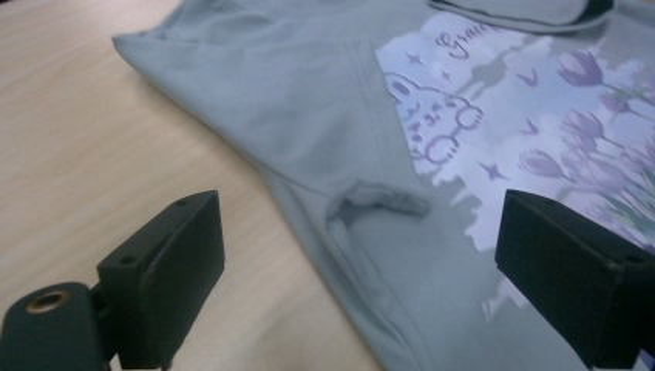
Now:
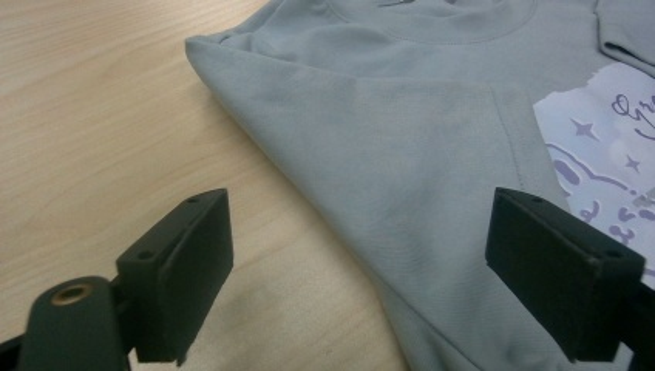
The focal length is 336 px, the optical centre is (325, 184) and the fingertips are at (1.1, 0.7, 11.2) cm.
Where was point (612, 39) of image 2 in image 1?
out of view
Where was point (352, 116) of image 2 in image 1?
[241, 73]
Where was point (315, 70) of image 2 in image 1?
[213, 46]
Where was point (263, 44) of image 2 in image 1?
[174, 35]
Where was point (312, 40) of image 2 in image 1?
[211, 27]
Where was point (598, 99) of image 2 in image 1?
[427, 38]
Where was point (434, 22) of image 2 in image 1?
[305, 3]
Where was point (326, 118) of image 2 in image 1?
[221, 75]
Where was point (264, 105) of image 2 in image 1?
[174, 72]
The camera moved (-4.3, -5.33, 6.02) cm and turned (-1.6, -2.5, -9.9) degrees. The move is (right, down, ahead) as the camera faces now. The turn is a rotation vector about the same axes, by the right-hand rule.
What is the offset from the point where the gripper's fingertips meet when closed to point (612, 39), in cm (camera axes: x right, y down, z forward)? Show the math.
In image 1: out of view, so can't triangulate
Estimated depth: about 19.5 cm
Right of the camera: about 16.8 cm
Down from the camera: about -8.5 cm
Offset = (right, down, depth) - fingertips = (16.8, -8.5, 19.5) - (1.1, 0.7, 11.2) = (15.7, -9.2, 8.3) cm
Would the fingertips close on that exact spot? no
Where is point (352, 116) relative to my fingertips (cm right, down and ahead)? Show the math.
In image 1: (241, 73)
Lens distortion: small
Corrected for the turn = (241, 73) rotated by (1.6, 2.5, 9.9) degrees = (277, 52)
Shift in x = 277 - 352 = -75 px
Pixels from centre = 277 - 325 = -48 px
Depth = (focal length * move right - pixels from centre * move ahead) / shift = (336 * (-4.3) - (-48) * 6.02) / (-75) = (-1444.8 - (-288.96)) / (-75) = -1155.84 / (-75) = 15.4 cm
Right of the camera = (x - centre x) * depth / focal length = (352 - 325) * 15.4 / 336 = 1.2 cm
Down from the camera = (y - centre y) * depth / focal length = (116 - 184) * 15.4 / 336 = -3.1 cm
Offset = (right, down, depth) - fingertips = (1.2, -3.1, 15.4) - (1.1, 0.7, 11.2) = (0.1, -3.8, 4.2) cm
Would the fingertips close on that exact spot? no
